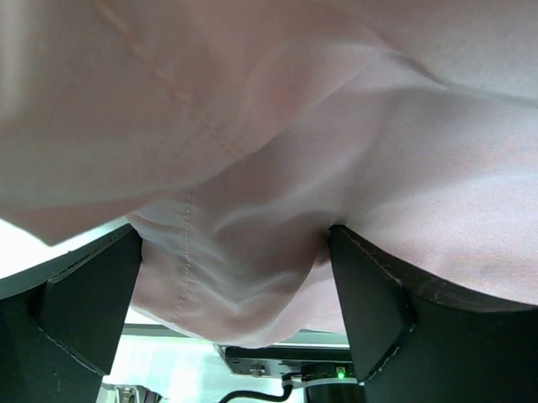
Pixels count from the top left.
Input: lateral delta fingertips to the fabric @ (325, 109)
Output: 0.028 m to the right
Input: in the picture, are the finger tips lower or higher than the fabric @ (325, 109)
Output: lower
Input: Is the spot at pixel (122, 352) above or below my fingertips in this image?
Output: below
